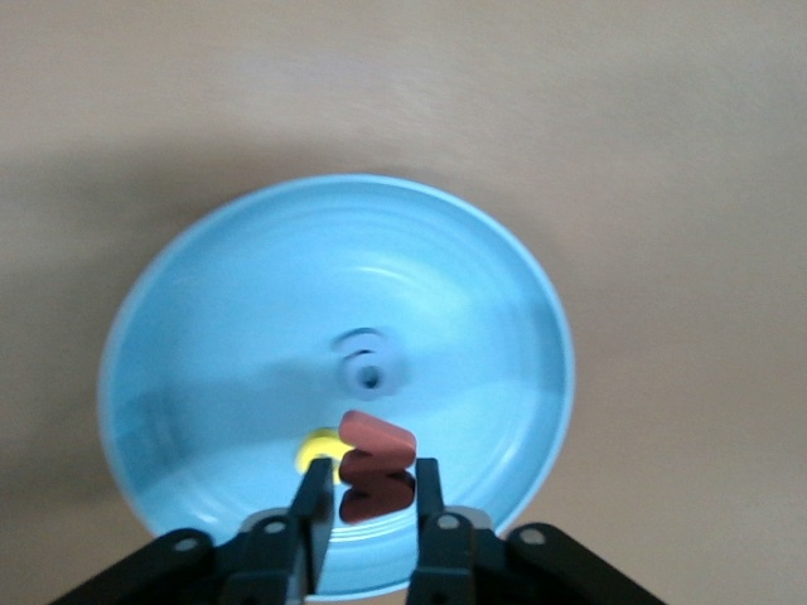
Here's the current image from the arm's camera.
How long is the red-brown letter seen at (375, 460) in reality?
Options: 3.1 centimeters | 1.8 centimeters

3.1 centimeters

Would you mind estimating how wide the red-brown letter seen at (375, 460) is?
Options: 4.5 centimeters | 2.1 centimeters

2.1 centimeters

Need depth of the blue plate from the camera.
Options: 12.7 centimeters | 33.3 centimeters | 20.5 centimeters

20.5 centimeters

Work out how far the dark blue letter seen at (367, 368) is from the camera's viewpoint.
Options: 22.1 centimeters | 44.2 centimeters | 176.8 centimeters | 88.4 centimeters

22.1 centimeters

